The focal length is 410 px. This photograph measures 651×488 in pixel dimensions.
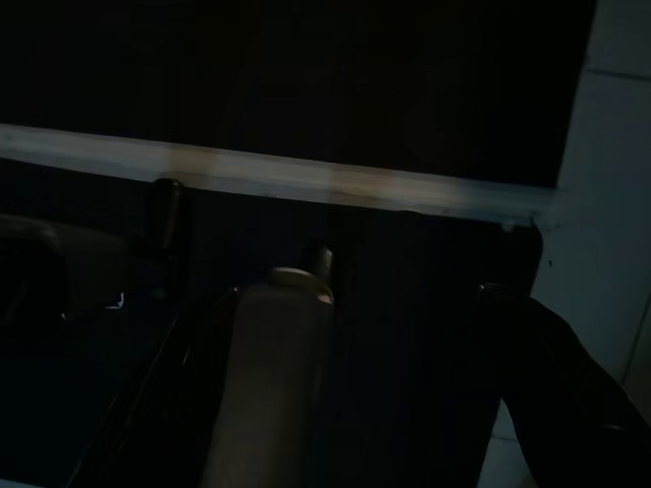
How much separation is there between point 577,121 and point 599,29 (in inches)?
4.96

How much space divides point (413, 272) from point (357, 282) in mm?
83

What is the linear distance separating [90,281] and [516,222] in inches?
21.15

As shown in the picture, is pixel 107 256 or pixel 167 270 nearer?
pixel 107 256

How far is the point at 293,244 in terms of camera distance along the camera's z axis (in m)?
0.615

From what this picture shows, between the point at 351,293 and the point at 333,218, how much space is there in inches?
4.57

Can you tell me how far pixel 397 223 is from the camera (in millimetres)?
602

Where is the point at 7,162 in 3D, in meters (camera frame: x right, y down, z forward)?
(-0.491, -0.119, 0.634)

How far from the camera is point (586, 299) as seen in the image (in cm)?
59.8

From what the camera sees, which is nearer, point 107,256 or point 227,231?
point 107,256

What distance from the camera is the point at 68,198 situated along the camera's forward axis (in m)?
0.634

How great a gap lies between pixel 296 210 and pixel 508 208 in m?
0.305

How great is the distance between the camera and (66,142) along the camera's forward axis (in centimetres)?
62.5

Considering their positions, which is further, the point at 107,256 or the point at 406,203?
the point at 406,203

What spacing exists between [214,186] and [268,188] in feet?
0.268

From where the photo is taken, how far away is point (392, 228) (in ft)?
1.978

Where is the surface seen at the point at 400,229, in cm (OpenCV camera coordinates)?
(10.9, -1.5, 60.2)

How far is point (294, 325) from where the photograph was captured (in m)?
0.223

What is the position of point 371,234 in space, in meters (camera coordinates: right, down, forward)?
(0.067, -0.007, 0.606)

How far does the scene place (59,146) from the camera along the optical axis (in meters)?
0.627

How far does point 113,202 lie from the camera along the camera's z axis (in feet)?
2.073
